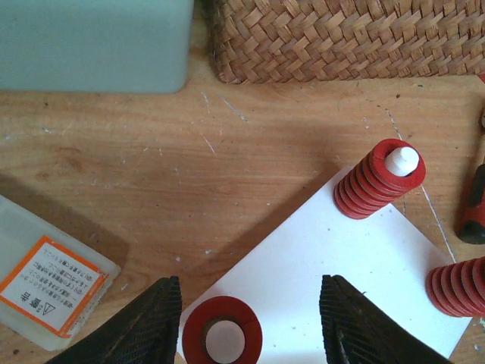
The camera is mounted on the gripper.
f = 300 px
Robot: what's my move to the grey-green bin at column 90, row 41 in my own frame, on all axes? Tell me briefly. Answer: Go 91mm left, 73mm up and 111mm forward.
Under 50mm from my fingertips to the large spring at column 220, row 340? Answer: Yes.
